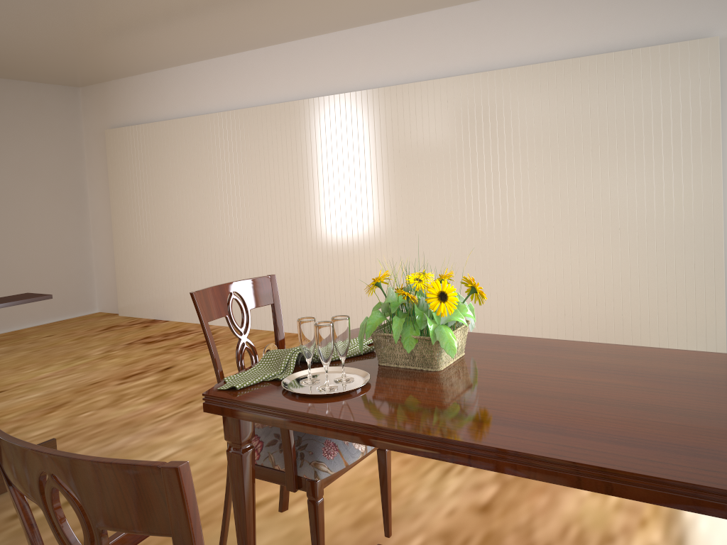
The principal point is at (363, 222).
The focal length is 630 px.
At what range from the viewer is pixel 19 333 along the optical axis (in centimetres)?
594

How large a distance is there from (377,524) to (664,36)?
3.17 m

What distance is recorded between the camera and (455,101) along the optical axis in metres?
4.41

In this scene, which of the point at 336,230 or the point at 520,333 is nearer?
the point at 520,333

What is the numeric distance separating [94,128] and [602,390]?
6.53m

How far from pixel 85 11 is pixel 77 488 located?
413 centimetres

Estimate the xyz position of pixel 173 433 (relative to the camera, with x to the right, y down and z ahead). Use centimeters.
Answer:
(-97, 108, 321)

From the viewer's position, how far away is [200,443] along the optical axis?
3.06 m

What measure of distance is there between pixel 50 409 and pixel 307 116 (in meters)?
2.79

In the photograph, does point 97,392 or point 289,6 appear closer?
point 97,392

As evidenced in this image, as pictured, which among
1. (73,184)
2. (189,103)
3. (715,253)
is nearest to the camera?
(715,253)

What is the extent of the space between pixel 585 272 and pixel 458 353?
8.82 feet

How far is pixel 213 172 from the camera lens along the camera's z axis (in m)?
5.72

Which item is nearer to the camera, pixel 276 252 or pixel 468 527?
pixel 468 527

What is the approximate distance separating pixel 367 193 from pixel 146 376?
2.06 m

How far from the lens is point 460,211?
14.6 feet

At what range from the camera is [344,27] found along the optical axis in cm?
486

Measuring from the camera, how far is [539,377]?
139cm

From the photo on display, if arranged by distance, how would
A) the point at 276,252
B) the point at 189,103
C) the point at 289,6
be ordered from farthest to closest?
the point at 189,103 → the point at 276,252 → the point at 289,6

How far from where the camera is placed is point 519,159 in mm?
4196

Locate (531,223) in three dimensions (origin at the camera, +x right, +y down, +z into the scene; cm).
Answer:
(112, 1, 418)

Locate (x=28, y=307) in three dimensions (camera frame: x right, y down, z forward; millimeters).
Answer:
(-3346, 853, 6273)

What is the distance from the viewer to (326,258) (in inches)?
201
